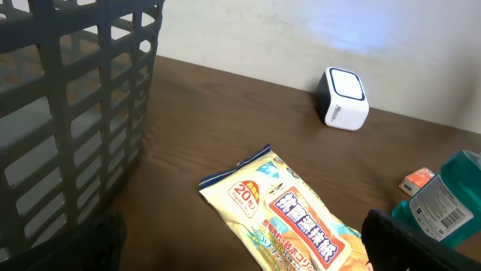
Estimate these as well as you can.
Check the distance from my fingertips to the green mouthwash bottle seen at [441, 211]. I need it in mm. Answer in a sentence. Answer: Measured from the fingertips, the green mouthwash bottle seen at [441, 211] is 288 millimeters away.
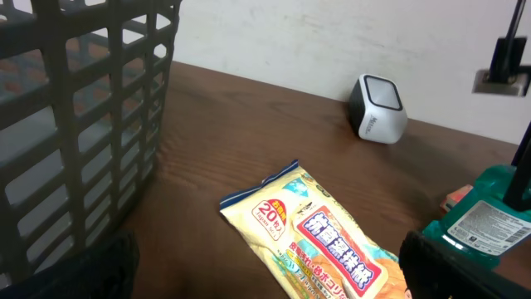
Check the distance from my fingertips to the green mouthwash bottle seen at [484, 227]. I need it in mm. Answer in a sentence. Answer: Measured from the fingertips, the green mouthwash bottle seen at [484, 227] is 287 millimeters away.
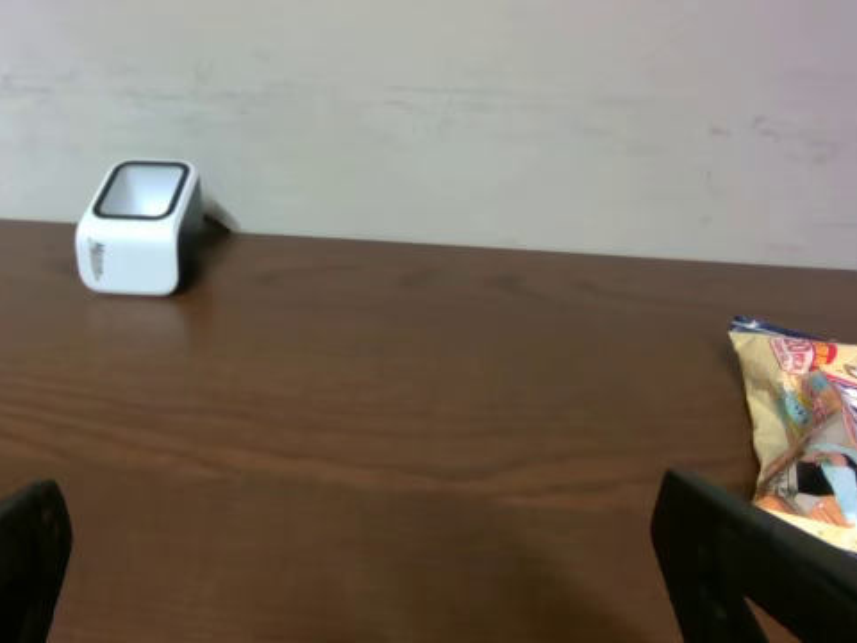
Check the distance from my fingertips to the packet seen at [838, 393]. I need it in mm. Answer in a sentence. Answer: Measured from the fingertips, the packet seen at [838, 393] is 380 millimeters away.
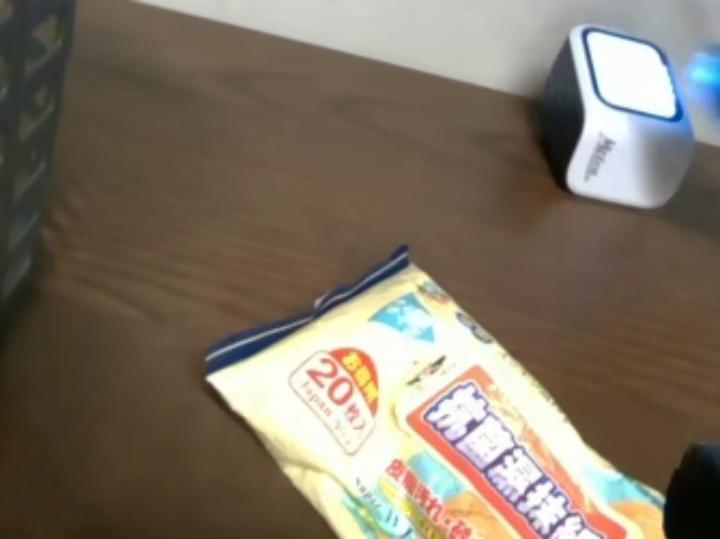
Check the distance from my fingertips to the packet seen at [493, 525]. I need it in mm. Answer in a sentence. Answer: Measured from the fingertips, the packet seen at [493, 525] is 178 millimeters away.
